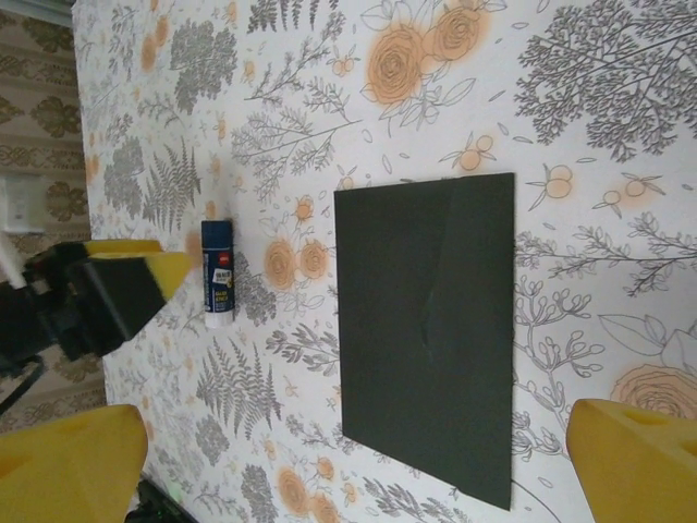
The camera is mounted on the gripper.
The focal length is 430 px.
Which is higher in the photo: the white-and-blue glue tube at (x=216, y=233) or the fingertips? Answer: the white-and-blue glue tube at (x=216, y=233)
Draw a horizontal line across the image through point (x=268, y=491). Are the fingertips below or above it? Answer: above
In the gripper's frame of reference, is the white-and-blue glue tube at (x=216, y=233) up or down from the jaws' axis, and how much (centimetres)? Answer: 6.5 down
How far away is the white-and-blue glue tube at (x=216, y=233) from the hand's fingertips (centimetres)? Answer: 31.3
